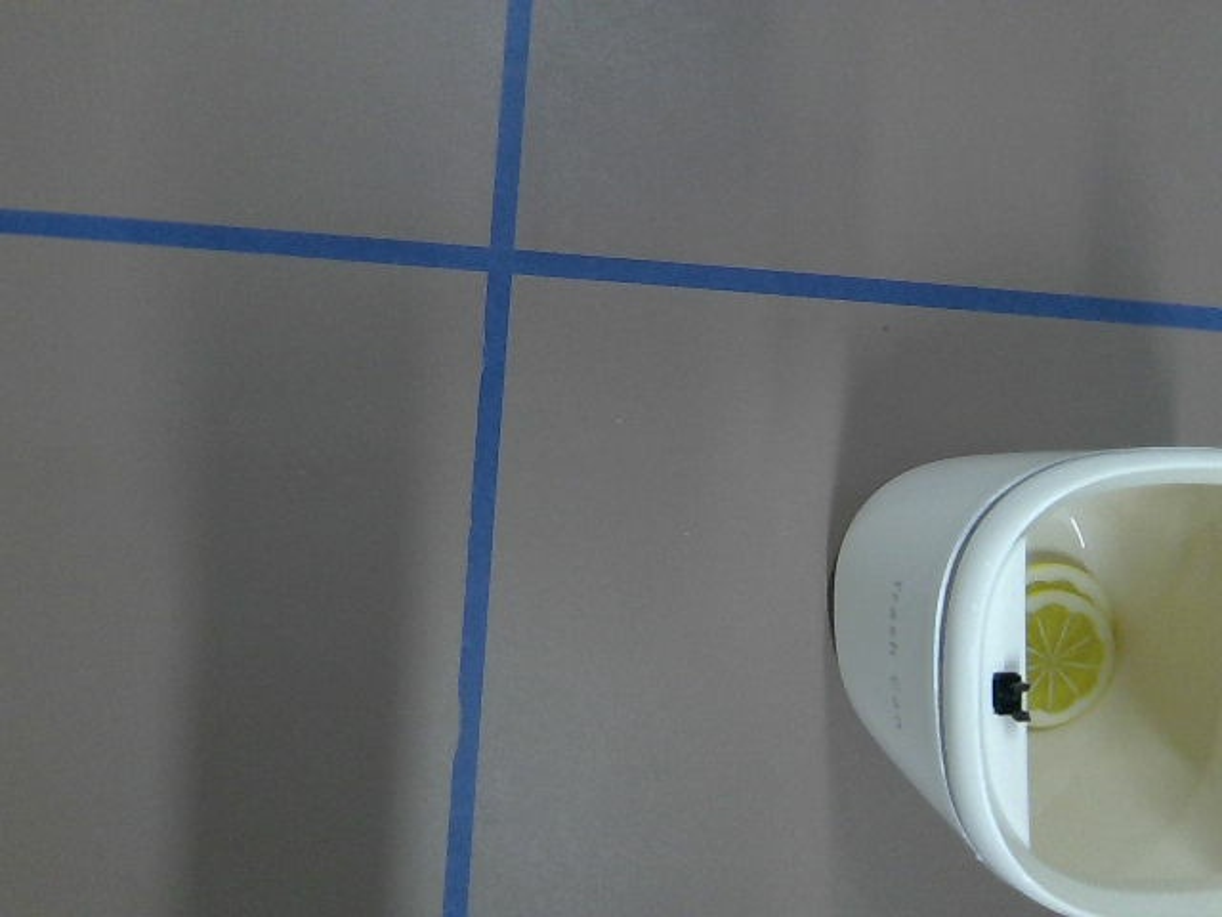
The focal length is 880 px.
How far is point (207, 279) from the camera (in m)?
0.359
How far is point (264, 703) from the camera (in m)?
0.364
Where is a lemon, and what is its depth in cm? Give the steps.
Location: (1072, 648)
Edge pixels: (1071, 566), (1071, 719)
Apparent span = 719 - 566 = 153 px
Real span ≈ 6.3 cm
Depth = focal length · real span / apparent span = 880 · 6.3 / 153 = 36.2 cm
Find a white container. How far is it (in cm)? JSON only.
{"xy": [1093, 812], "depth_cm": 33.1}
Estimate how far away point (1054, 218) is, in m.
0.379
